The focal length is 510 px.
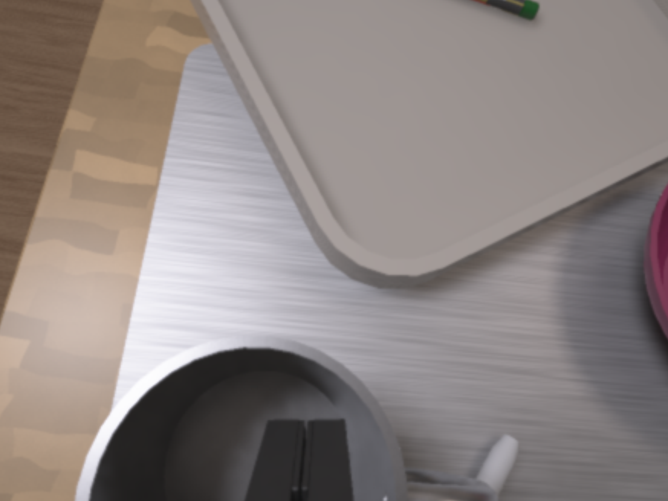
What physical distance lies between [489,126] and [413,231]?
0.073m

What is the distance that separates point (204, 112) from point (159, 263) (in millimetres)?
78

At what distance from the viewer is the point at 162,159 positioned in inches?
9.43

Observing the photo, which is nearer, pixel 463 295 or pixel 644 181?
pixel 463 295

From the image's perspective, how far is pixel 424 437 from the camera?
0.698 ft

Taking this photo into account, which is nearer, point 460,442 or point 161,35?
point 460,442

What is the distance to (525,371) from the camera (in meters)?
0.225

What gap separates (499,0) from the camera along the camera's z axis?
0.275 metres

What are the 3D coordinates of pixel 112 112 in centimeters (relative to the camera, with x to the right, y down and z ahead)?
(-10.4, -6.5, 24.4)

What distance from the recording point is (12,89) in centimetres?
94.2

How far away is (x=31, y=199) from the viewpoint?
34.81 inches

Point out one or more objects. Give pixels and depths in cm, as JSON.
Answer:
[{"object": "plug", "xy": [494, 475], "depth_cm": 20.1}, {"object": "tray", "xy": [463, 92], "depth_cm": 26.4}, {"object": "mug", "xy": [217, 437], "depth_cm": 20.2}]

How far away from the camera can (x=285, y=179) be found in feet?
0.774

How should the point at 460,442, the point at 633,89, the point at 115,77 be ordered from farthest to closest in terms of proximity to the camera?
the point at 633,89 > the point at 115,77 > the point at 460,442

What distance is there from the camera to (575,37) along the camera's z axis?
28.3 centimetres

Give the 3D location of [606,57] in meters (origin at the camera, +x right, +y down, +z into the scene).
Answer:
(0.153, -0.109, 0.281)

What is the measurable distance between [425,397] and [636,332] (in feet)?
0.356

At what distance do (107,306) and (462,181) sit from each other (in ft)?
0.561
